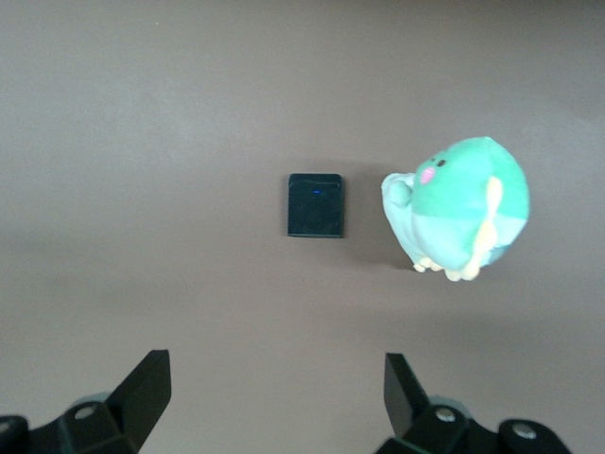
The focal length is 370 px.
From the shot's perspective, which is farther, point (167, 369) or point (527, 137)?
point (527, 137)

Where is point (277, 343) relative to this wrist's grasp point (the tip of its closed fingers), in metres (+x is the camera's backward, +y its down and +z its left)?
(-0.358, 0.105, 0.028)

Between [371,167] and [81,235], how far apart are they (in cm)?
41.5

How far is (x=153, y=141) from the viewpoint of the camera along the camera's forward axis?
1.619 ft

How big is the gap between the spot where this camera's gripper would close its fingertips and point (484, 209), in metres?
0.23

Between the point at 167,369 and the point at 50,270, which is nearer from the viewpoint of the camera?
the point at 167,369

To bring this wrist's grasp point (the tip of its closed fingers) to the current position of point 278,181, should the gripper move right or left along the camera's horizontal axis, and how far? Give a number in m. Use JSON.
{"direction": "left", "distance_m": 0.025}

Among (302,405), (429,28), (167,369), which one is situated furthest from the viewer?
(302,405)

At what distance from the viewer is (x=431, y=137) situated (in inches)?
18.88

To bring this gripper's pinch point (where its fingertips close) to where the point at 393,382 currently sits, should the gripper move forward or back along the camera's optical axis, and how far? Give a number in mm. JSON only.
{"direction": "back", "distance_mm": 32}

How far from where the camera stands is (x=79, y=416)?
0.341 feet

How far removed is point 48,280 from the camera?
522 millimetres

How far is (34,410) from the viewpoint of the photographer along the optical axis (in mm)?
550

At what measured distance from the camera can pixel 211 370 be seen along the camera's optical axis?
0.53m

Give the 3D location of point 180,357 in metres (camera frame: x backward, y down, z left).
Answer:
(-0.530, 0.187, 0.182)

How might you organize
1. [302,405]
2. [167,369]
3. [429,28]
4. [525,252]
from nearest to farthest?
1. [167,369]
2. [429,28]
3. [525,252]
4. [302,405]

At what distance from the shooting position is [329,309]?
513 mm

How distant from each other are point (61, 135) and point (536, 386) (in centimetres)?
75.0

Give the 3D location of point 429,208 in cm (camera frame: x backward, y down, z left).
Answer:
(-33.8, -1.8, -11.5)

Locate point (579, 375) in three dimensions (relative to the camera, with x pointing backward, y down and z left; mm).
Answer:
(-510, 208, -387)

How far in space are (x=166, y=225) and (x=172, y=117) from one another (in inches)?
5.76

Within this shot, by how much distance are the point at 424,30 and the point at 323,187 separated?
0.780 ft

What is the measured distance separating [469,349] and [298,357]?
24.2 centimetres

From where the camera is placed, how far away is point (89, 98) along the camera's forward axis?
0.49m

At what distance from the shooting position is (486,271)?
1.636 ft

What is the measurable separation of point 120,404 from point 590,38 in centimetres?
61.6

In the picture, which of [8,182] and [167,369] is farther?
[8,182]
